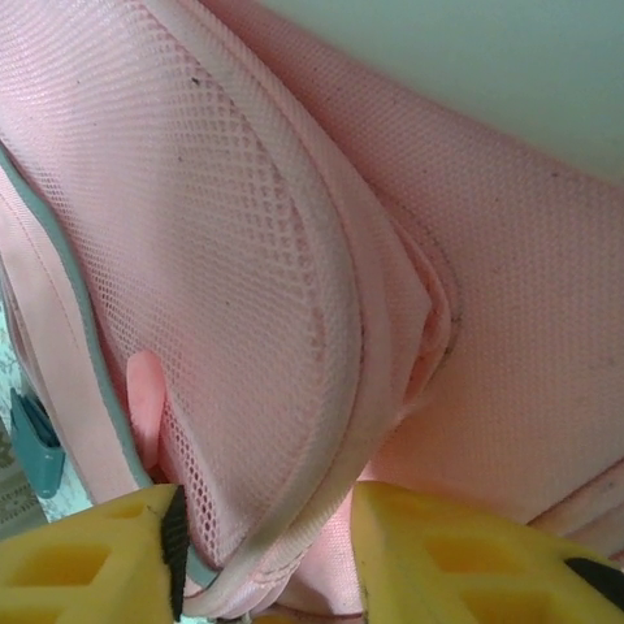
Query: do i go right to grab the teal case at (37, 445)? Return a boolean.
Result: false
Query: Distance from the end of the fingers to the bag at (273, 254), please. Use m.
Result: The fingertips are 0.047 m from the bag at (273, 254).
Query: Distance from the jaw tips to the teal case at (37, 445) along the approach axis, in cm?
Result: Looks like 29.6 cm.
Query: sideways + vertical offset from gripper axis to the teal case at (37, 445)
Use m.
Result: The sideways and vertical offset from the gripper's axis to the teal case at (37, 445) is 0.202 m left and 0.232 m down.
